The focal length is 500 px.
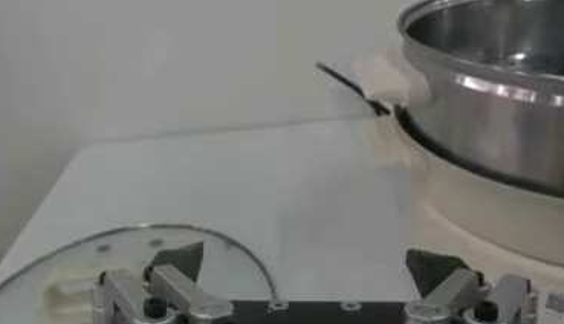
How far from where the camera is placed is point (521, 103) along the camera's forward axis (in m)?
0.272

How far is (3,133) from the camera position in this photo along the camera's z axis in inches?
29.23

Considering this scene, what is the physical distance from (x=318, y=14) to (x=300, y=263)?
35.4cm

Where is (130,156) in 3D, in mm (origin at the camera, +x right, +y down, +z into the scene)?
(-212, -8, 705)

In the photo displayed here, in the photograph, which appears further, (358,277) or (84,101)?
(84,101)

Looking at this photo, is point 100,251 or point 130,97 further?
point 130,97

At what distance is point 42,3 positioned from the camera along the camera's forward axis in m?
0.657

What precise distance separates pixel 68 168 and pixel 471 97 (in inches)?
22.40

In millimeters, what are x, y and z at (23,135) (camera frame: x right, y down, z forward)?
(-386, -40, 746)

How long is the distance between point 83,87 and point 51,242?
0.259 m

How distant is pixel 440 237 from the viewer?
36.7 cm

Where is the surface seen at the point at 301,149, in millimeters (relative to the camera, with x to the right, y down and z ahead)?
(27, -19, 687)

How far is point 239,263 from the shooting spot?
0.494 m

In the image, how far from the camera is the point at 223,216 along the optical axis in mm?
569

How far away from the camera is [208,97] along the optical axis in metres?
0.731

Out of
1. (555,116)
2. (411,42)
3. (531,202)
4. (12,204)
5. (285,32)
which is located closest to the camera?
(555,116)

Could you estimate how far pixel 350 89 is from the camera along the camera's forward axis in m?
0.736

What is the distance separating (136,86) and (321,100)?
26.9cm

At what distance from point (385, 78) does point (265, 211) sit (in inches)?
10.53

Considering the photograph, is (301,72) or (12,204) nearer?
(301,72)

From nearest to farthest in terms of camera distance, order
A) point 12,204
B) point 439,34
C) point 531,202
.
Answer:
point 531,202 < point 439,34 < point 12,204

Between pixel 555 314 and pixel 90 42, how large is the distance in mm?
625

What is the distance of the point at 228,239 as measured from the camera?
20.76 inches
